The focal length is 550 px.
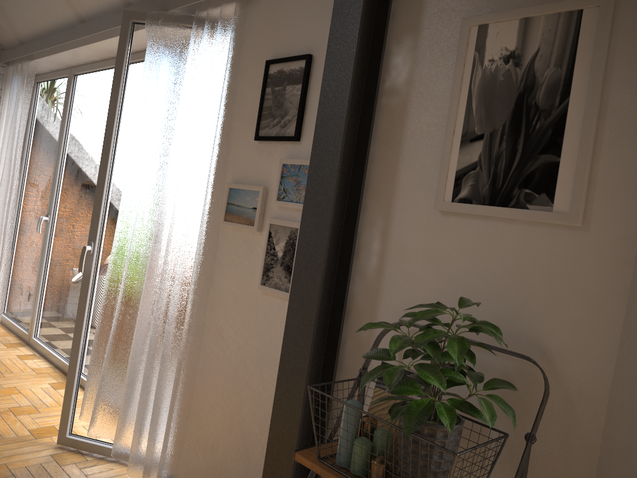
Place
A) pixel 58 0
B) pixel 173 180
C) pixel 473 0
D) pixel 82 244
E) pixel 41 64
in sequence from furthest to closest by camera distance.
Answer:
1. pixel 41 64
2. pixel 82 244
3. pixel 58 0
4. pixel 173 180
5. pixel 473 0

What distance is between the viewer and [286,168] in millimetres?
2116

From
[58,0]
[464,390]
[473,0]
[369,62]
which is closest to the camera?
[464,390]

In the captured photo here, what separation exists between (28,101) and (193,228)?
2.81 metres

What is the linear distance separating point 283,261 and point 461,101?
87cm

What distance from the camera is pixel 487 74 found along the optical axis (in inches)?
61.5

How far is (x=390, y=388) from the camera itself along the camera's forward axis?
112cm

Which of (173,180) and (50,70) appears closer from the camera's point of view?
(173,180)

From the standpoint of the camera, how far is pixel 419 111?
5.69 ft

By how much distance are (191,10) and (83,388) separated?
1.98 m

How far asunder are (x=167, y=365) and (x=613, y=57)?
2.06 m

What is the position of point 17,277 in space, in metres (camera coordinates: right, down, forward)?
(-2.64, 0.55, 4.84)

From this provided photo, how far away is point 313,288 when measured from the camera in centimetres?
173

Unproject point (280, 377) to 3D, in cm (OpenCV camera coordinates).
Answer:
(-12, 53, 179)

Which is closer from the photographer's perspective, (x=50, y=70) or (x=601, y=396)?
(x=601, y=396)

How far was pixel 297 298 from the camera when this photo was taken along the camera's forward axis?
177 centimetres

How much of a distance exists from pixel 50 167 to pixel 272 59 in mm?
3125

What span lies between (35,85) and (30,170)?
77 centimetres

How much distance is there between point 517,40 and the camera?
1.51m

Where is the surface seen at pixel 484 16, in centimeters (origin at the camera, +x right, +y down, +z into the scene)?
(48, -57, 158)

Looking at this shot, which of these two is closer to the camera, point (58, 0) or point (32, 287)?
point (58, 0)

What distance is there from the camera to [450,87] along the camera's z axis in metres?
1.66

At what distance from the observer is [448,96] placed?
65.5 inches
